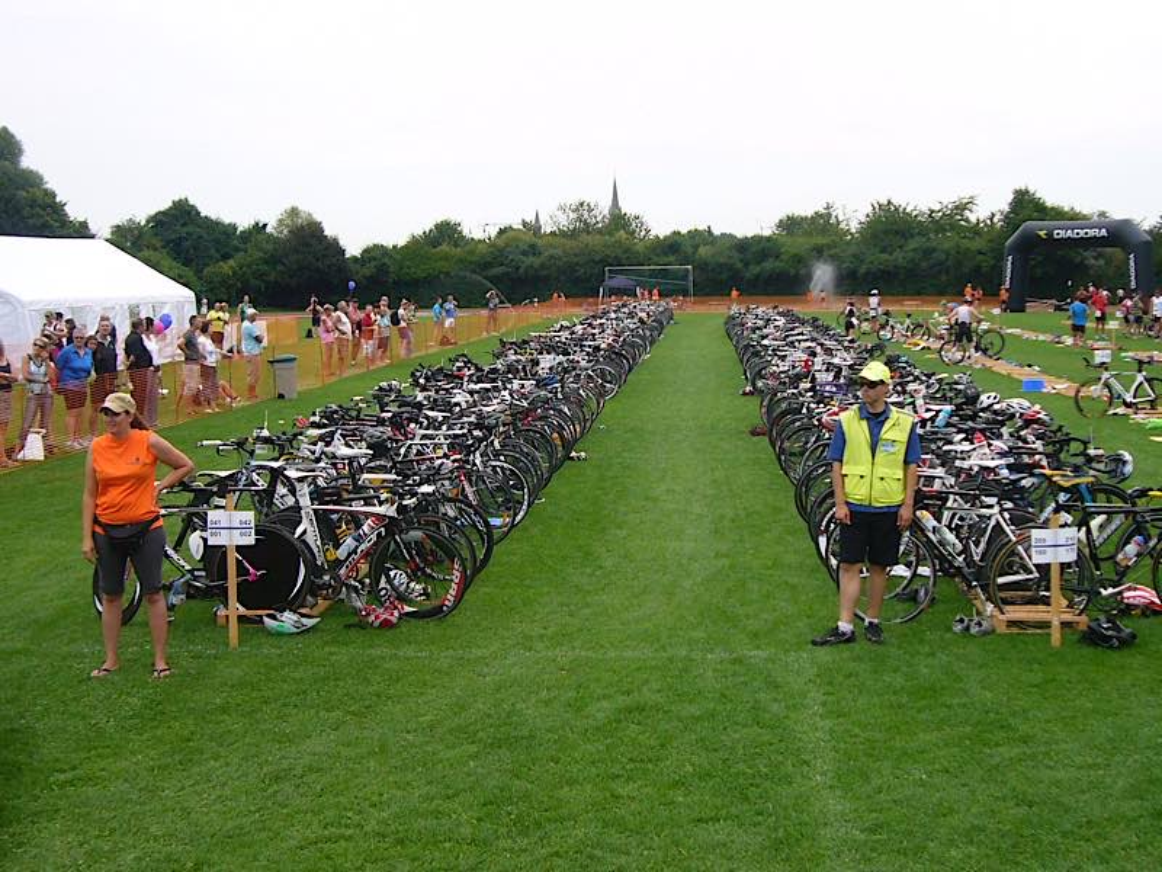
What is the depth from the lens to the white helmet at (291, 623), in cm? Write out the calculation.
Opposite edges: (263, 626), (320, 618)
Physical size across the line of sight: about 34.7 cm
Apparent size = sqrt((320 - 263)^2 + (626 - 618)^2) = 58 px
Focal length: about 1130 px
Distance = focal length * physical size / apparent size = 1130 * 34.7 / 58 = 676.1 cm
